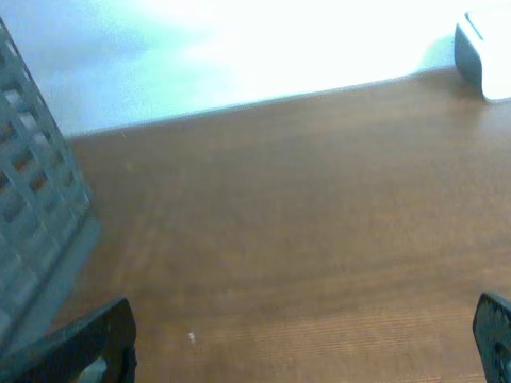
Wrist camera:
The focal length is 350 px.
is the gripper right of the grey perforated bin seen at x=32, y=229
Yes.
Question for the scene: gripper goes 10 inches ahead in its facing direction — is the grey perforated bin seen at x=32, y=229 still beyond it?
No.
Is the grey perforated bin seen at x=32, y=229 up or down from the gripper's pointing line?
Down.
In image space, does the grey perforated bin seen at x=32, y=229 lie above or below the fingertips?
Above.
